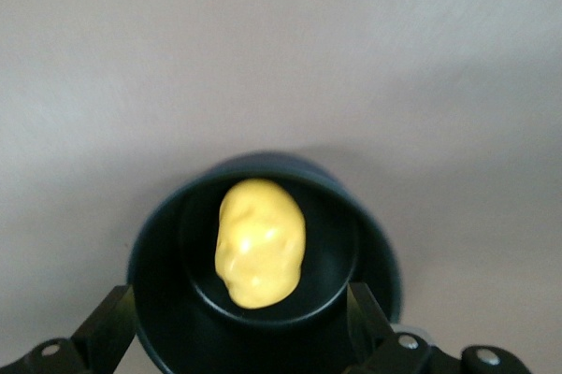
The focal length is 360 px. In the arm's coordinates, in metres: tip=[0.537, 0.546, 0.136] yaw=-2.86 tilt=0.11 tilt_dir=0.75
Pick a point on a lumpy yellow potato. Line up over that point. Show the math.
Lumpy yellow potato: at (259, 253)
Where the gripper would land: (258, 230)
Error right in the image ≈ 0.001 m
Error up in the image ≈ -0.016 m
Image right, in the arm's axes = (cos(yaw), sin(yaw)) = (cos(-2.86), sin(-2.86)) = (-0.961, -0.278)
Image up, in the arm's axes = (-sin(yaw), cos(yaw)) = (0.278, -0.961)
Move = error right × image right + error up × image up = 0.001 × (-0.961, -0.278) + (-0.016) × (0.278, -0.961) = (-0.005, 0.015) m
New position = tip + move = (0.537, 0.546) + (-0.005, 0.015) = (0.532, 0.561) m
Distance to move = √((-0.005)² + 0.015²) = 0.016 m
Lined up before the move (within 0.02 m)? 0.016 < 0.02, so yes
